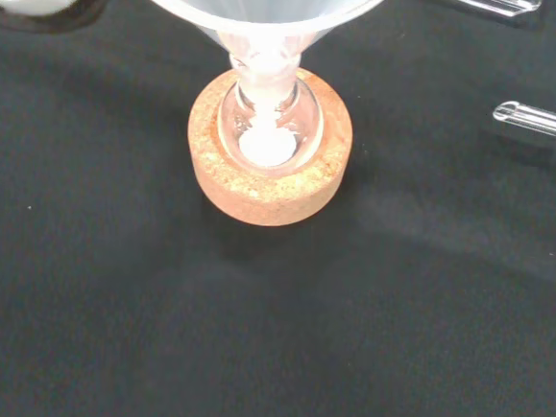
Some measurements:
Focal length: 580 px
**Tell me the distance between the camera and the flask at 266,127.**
About 0.266 meters from the camera.

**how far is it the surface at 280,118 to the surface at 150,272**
0.095 meters or so.

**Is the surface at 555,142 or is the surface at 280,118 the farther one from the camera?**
The surface at 555,142 is more distant.

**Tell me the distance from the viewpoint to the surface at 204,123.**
About 0.280 meters.

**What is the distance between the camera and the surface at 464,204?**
Looks like 0.304 meters.

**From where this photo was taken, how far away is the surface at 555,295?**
Its depth is about 0.286 meters.

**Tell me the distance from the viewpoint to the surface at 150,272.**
The surface at 150,272 sits about 0.278 meters away.

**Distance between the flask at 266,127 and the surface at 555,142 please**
About 0.167 meters, straight-line.

